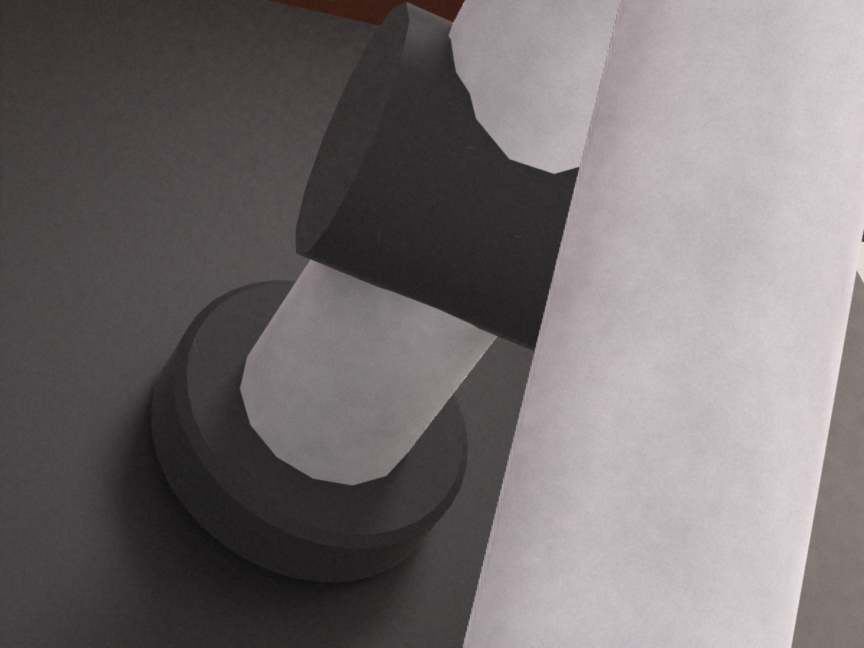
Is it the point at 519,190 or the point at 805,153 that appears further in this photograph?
the point at 519,190

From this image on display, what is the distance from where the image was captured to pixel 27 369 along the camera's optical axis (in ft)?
3.35

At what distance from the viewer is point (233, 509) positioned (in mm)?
993

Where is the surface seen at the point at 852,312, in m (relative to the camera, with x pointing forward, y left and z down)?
(0.928, -0.152, -0.004)

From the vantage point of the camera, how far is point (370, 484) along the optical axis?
1016mm

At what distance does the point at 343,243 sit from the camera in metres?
0.89

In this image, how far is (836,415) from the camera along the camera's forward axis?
94.0 centimetres

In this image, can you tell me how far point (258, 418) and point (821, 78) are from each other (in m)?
0.41

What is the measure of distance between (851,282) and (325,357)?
1.139 feet

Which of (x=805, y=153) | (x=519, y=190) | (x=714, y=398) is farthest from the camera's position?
(x=519, y=190)

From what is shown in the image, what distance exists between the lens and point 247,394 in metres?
1.01

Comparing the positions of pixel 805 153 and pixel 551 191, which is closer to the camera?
pixel 805 153

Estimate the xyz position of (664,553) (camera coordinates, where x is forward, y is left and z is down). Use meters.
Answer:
(0.574, -0.052, 0.051)

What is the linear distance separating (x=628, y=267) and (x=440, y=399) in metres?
0.37

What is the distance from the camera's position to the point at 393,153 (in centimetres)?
86.8

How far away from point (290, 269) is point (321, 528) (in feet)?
0.52

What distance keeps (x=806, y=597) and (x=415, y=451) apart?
0.564 ft

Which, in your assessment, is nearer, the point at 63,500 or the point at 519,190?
the point at 519,190

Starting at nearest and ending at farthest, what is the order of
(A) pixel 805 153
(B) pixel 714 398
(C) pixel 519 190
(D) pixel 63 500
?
(B) pixel 714 398
(A) pixel 805 153
(C) pixel 519 190
(D) pixel 63 500

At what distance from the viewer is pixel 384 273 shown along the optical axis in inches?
35.37

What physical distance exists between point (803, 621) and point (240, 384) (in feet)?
0.78

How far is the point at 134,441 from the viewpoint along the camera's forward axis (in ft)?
3.36

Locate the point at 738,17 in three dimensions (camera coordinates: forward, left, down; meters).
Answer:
(0.650, -0.078, -0.078)
